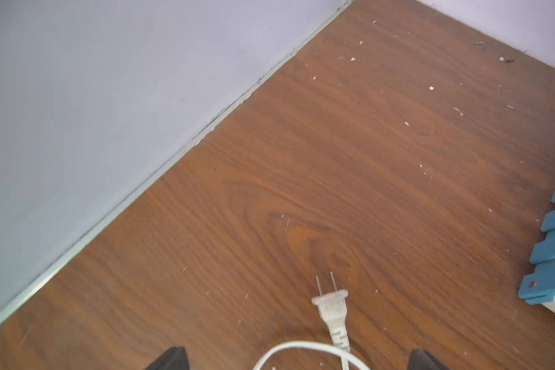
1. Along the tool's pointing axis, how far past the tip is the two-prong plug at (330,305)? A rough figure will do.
8 centimeters
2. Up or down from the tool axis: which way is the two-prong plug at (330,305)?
down
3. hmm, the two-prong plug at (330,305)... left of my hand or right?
right
